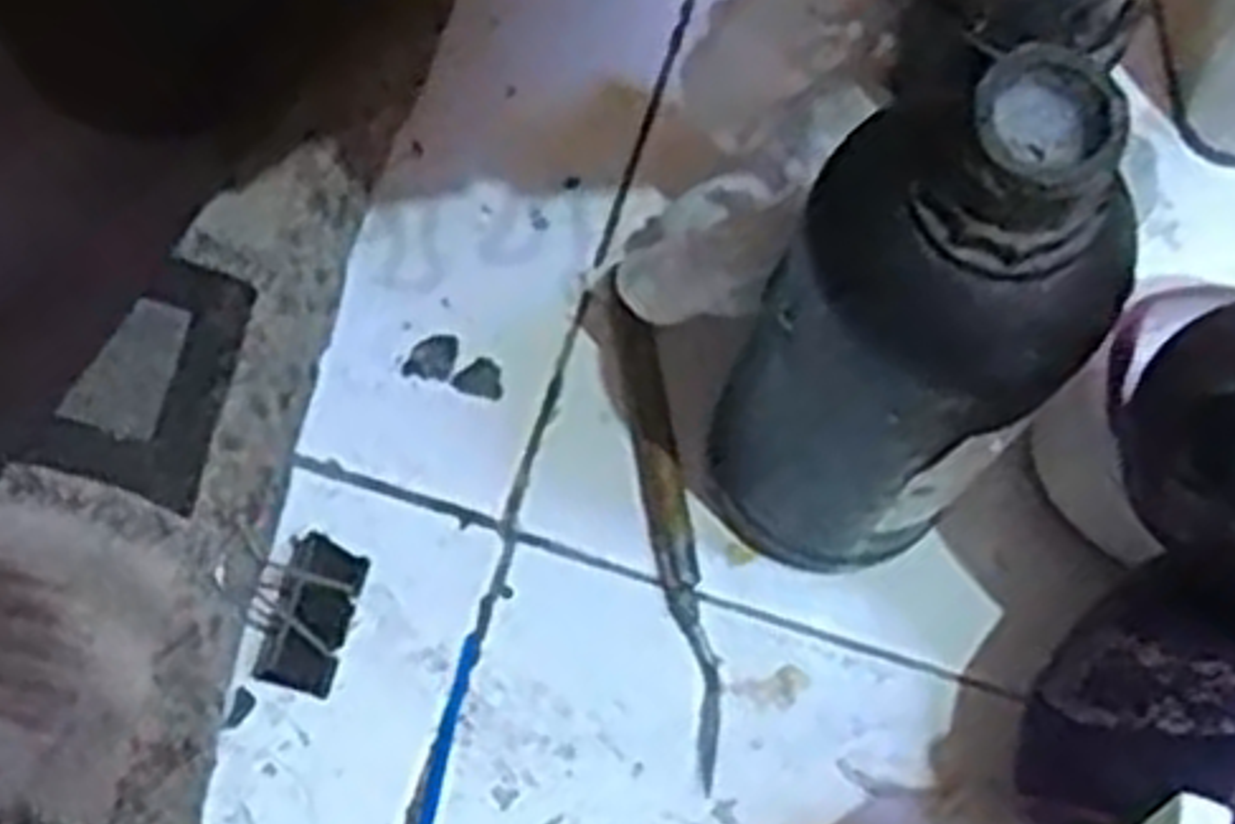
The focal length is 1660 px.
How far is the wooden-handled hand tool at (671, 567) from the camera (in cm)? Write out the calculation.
Edge pixels: (609, 277), (711, 793)
Actual size across the view ≈ 14.7 cm
Size in pixels = √((711 - 609)² + (793 - 277)²) = 526 px
Depth = focal length · actual size / size in pixels = 1660 · 14.7 / 526 = 46.4 cm
